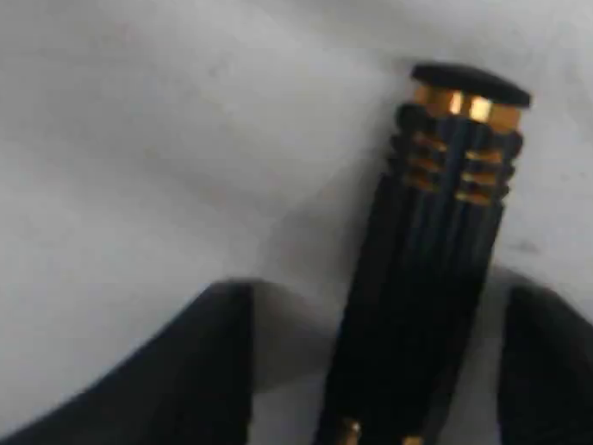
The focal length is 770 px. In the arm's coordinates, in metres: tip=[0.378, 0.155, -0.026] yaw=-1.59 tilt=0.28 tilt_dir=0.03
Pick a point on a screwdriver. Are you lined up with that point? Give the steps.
Screwdriver: pixel (441, 228)
Where the gripper would land: (378, 343)
Error right in the image ~ 0.009 m
Error up in the image ~ 0.021 m
Image right, in the arm's axes = (cos(yaw), sin(yaw)) = (cos(-1.59), sin(-1.59)) = (-0.019, -1.000)
Image up, in the arm's axes = (-sin(yaw), cos(yaw)) = (1.000, -0.019)
Move = error right * image right + error up * image up = 0.009 * (-0.019, -1.000) + 0.021 * (1.000, -0.019) = (0.021, -0.009) m
Target = tip + move = (0.378, 0.155) + (0.021, -0.009) = (0.399, 0.146) m
Length of the move = sqrt(0.021**2 + (-0.009)**2) = 0.023 m
Lined up (within 0.02 m)? 0.023 >= 0.02, so no
